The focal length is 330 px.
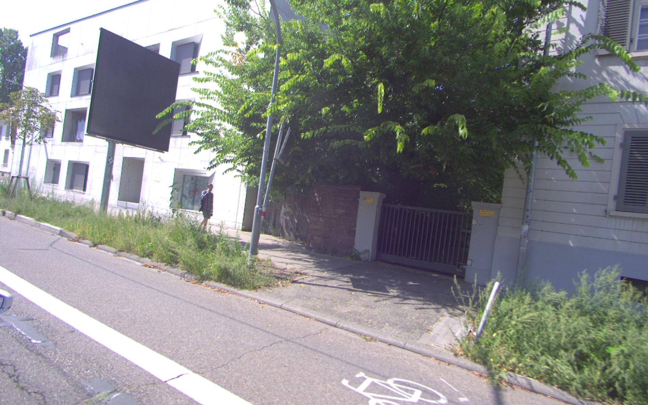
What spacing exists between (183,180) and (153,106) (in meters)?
7.51

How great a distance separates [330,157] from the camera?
357 inches

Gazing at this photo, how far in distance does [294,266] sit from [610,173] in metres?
7.36

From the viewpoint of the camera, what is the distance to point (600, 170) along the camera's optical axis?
7.30 metres

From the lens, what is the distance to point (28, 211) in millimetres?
10787

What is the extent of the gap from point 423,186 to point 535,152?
7.14 m

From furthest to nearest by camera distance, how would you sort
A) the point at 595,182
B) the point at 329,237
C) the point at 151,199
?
the point at 151,199, the point at 329,237, the point at 595,182

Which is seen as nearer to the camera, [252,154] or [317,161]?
[317,161]

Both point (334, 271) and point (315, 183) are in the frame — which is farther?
point (315, 183)

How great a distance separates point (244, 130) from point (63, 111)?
25.0m

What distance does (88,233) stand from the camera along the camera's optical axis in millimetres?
8984

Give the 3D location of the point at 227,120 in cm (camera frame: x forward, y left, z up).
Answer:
(852, 251, 224)

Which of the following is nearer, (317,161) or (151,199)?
(317,161)

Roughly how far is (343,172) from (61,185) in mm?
25913

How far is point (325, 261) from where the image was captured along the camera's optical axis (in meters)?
9.28

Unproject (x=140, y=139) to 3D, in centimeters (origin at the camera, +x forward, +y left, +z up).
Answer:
(1102, 611, 229)

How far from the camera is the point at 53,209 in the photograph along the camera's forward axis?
11737 millimetres

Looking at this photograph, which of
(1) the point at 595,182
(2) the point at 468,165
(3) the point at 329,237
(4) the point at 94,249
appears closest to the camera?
(2) the point at 468,165

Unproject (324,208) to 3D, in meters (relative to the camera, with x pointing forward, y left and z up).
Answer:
(10.85, 0.04, 0.10)

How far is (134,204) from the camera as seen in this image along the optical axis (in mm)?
19707

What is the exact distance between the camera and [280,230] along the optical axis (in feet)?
48.2

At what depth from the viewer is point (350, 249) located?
33.7 ft

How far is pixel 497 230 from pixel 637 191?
9.01 feet
